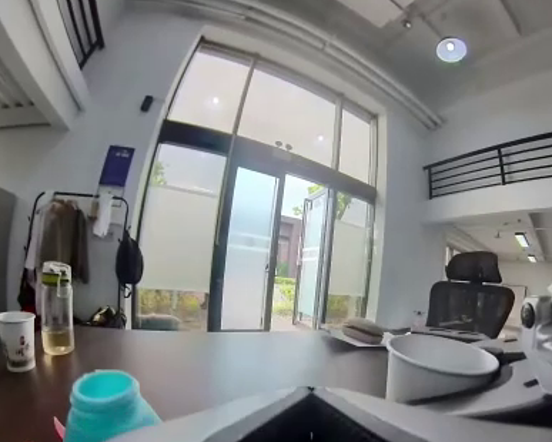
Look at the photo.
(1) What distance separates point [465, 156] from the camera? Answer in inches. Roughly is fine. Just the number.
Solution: 130
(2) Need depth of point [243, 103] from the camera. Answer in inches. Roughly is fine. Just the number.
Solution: 126
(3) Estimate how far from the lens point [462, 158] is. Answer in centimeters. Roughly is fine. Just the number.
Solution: 338
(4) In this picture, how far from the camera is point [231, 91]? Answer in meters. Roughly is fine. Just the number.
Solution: 3.21
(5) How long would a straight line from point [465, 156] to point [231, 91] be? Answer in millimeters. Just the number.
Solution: 4222
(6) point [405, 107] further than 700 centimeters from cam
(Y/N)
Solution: N
